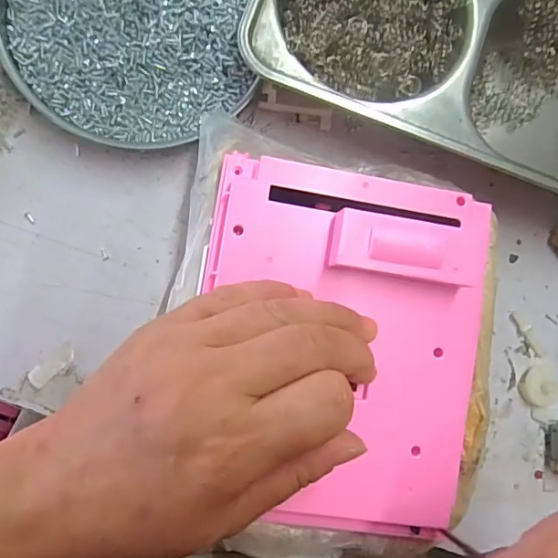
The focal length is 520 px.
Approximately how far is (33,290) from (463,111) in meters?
0.237

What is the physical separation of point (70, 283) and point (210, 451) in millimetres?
148

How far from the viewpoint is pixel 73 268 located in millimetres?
272

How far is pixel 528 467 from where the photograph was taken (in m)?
0.297

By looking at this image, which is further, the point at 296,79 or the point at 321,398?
the point at 296,79

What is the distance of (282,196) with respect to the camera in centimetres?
23.0

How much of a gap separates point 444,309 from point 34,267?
0.204 m

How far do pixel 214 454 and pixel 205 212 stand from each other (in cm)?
12.0

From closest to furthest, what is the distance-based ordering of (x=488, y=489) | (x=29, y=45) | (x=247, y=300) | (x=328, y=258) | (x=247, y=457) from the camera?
1. (x=247, y=457)
2. (x=247, y=300)
3. (x=328, y=258)
4. (x=29, y=45)
5. (x=488, y=489)

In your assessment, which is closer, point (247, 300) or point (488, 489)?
point (247, 300)

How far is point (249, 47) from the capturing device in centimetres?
24.3

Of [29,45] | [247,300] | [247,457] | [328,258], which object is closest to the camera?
[247,457]

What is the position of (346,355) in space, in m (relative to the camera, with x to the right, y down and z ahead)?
(0.025, 0.029, 0.195)

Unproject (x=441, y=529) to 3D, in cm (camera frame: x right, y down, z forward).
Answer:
(7.3, 11.2, 23.5)

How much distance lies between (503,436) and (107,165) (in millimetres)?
265

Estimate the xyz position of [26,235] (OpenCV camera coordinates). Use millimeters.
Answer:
(-130, -23, 270)

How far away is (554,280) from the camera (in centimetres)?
30.6

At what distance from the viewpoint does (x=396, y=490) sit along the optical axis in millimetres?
229

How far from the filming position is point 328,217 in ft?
0.754

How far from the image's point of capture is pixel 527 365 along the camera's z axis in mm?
299

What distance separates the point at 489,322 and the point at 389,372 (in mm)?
62

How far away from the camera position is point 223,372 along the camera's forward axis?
0.563ft

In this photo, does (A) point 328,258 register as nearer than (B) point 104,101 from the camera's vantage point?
Yes
